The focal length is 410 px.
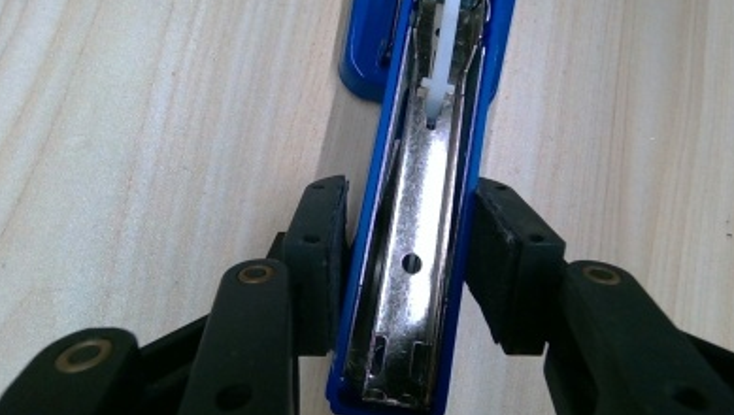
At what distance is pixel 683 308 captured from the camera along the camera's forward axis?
134 millimetres

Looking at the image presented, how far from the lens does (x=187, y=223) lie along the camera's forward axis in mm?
117

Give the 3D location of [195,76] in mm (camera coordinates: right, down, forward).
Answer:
(-51, -39, 123)

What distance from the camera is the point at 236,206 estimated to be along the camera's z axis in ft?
0.391

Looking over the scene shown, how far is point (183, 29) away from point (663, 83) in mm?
166

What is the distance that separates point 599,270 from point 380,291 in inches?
1.61

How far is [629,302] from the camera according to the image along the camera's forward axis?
2.42 inches

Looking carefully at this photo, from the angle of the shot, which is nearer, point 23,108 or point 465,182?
point 465,182

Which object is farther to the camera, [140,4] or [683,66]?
[683,66]

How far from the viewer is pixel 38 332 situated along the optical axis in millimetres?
108

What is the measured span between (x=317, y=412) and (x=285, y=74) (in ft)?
0.325

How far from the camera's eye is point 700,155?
0.475 feet

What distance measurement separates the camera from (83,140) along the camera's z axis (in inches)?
4.58

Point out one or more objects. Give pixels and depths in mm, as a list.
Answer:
- opened stapler (421, 219): 88 mm

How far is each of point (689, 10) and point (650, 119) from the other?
0.167ft

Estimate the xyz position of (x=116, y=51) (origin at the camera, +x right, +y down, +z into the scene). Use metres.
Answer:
(-0.073, -0.046, 0.121)

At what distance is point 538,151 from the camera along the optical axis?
0.135 metres

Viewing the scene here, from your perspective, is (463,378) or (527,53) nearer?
(463,378)
